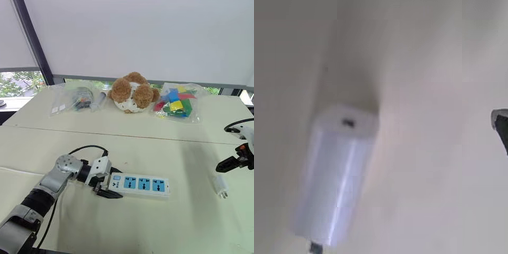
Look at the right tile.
1. How wide should I open the fingers to get around the charger at pixel x=339, y=177, in inches?
I'd put it at 0.9 inches.
2. How far is the charger at pixel x=339, y=177 from where the picture was taken, in inches?
Looks like 5.8 inches.
3. What's the end-to-end length of the charger at pixel x=339, y=177, in inches?
Roughly 2.5 inches at its longest.
